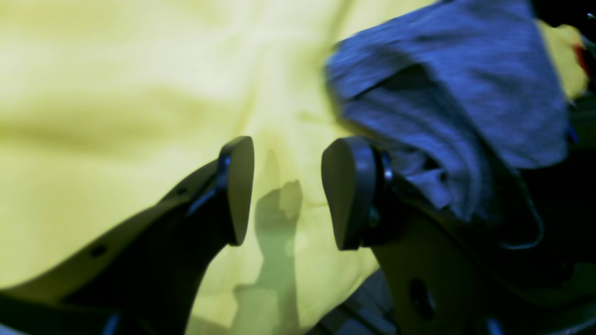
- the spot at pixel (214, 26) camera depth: 6 inches
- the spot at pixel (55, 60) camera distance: 5 inches
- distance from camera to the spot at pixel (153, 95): 6 inches
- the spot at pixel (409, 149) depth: 8 inches
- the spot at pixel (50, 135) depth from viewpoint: 5 inches
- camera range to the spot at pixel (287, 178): 7 inches
